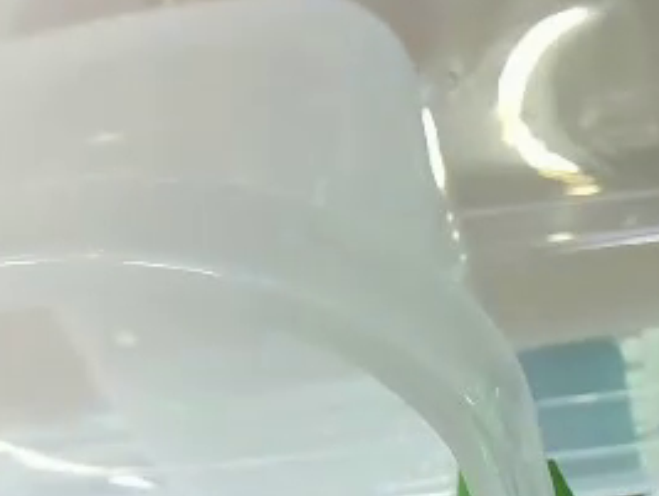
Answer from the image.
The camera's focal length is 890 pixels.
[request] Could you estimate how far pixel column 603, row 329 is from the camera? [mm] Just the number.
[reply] 358
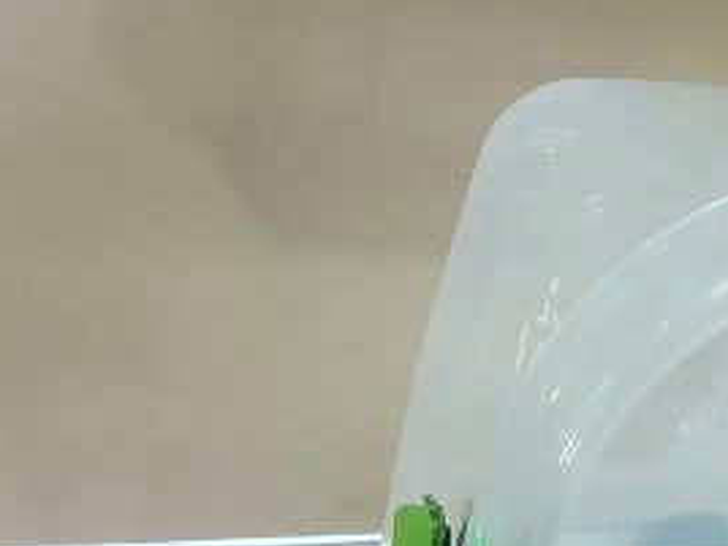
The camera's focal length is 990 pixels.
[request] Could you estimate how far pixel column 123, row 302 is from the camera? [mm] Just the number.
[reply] 319
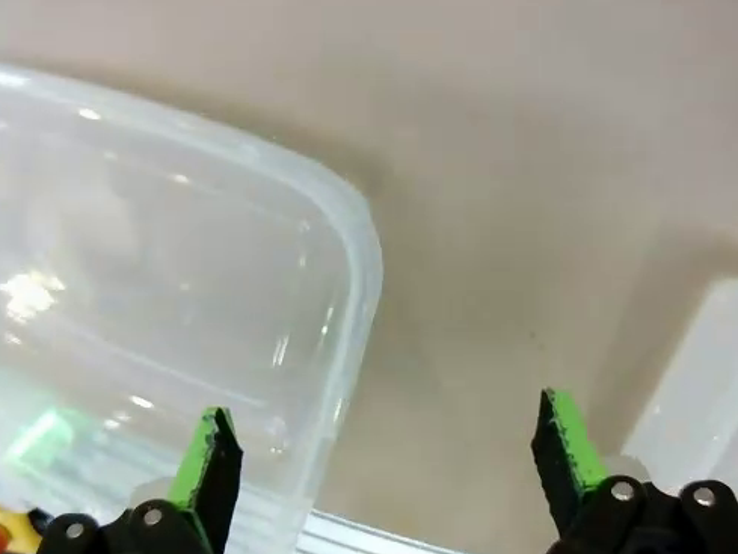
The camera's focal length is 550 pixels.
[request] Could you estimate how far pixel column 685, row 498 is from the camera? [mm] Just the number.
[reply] 93
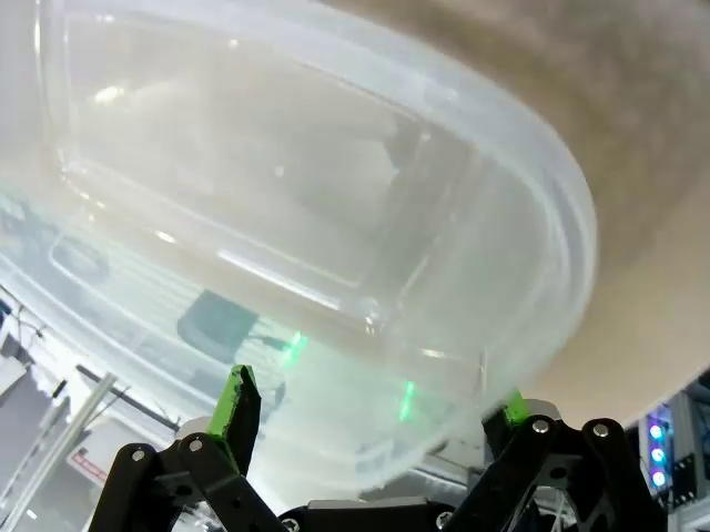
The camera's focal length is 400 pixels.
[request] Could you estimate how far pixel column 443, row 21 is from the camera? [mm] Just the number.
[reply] 129
